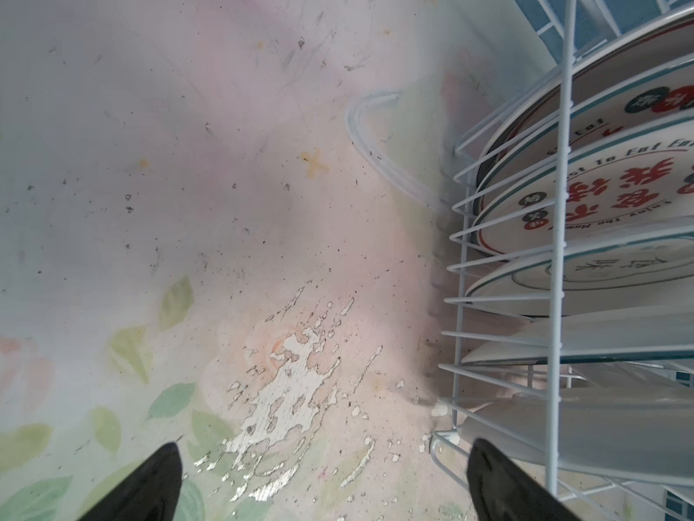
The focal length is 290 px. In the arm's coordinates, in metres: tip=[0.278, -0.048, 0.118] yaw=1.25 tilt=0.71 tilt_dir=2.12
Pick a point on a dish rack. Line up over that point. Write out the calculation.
Dish rack: pixel (445, 438)
Where the gripper would land: (237, 376)
Offset right in the image ≈ 0.193 m
Offset up in the image ≈ -0.075 m
Image right, in the arm's axes = (cos(yaw), sin(yaw)) = (cos(1.25), sin(1.25)) = (0.315, 0.949)
Image up, in the arm's axes = (-sin(yaw), cos(yaw)) = (-0.949, 0.315)
Move = offset right × image right + offset up × image up = 0.193 × (0.315, 0.949) + (-0.075) × (-0.949, 0.315) = (0.132, 0.160) m
Target = tip + move = (0.278, -0.048) + (0.132, 0.160) = (0.410, 0.112) m
Distance to move = √(0.132² + 0.160²) = 0.207 m
Lined up to begin with (within 0.02 m)? 0.207 ≥ 0.02, so no
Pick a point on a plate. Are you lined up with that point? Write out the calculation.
Plate: pixel (668, 169)
Where the gripper would land: (237, 376)
Offset right in the image ≈ 0.220 m
Offset up in the image ≈ 0.121 m
Image right, in the arm's axes = (cos(yaw), sin(yaw)) = (cos(1.25), sin(1.25)) = (0.315, 0.949)
Image up, in the arm's axes = (-sin(yaw), cos(yaw)) = (-0.949, 0.315)
Move = offset right × image right + offset up × image up = 0.220 × (0.315, 0.949) + 0.121 × (-0.949, 0.315) = (-0.046, 0.247) m
Target = tip + move = (0.278, -0.048) + (-0.046, 0.247) = (0.232, 0.199) m
Distance to move = √((-0.046)² + 0.247²) = 0.251 m
Lined up (within 0.02 m)? 0.251 ≥ 0.02, so no
